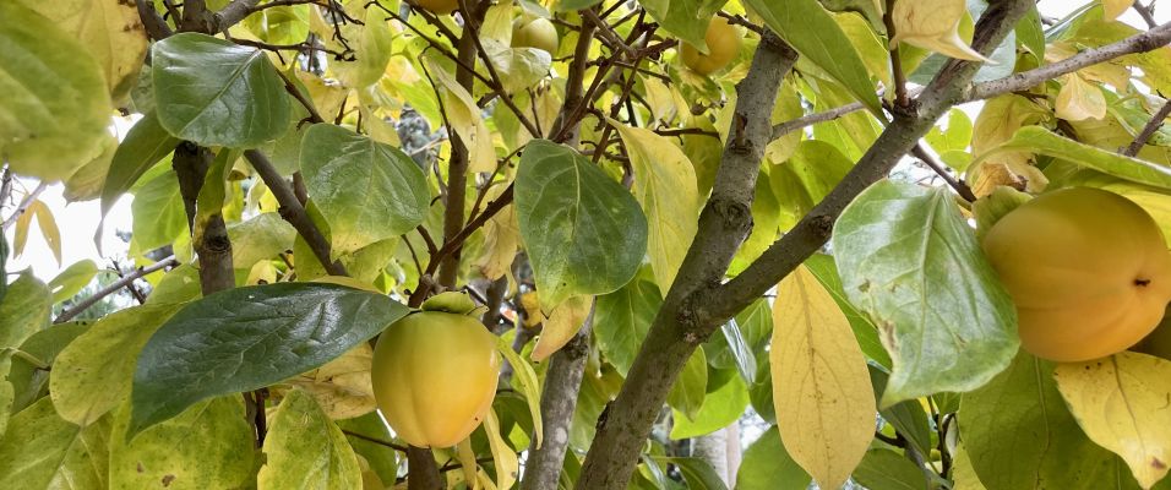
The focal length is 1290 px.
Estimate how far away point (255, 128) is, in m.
0.655
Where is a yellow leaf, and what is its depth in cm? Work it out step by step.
Location: (663, 199)
Opposite edges: (649, 130), (669, 288)
Span in pixels = √((669 - 649)² + (288 - 130)²) = 159 px
True span ≈ 9.3 cm
Distance from the camera = focal length × true span / span in pixels = 1290 × 9.3 / 159 = 75.5 cm
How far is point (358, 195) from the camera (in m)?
0.691
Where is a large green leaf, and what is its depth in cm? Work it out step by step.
Location: (250, 342)
Opposite edges: (135, 381), (390, 298)
Span in pixels = √((390 - 135)² + (381 - 298)²) = 268 px
True span ≈ 12.3 cm
Distance from the camera = focal length × true span / span in pixels = 1290 × 12.3 / 268 = 59.2 cm
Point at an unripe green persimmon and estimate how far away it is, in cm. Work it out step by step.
Location: (435, 376)
Opposite edges: (423, 446), (447, 312)
Span in pixels = √((447 - 423)² + (446 - 312)²) = 136 px
True span ≈ 7.2 cm
Distance from the camera = focal length × true span / span in pixels = 1290 × 7.2 / 136 = 68.3 cm
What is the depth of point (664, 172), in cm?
76.1
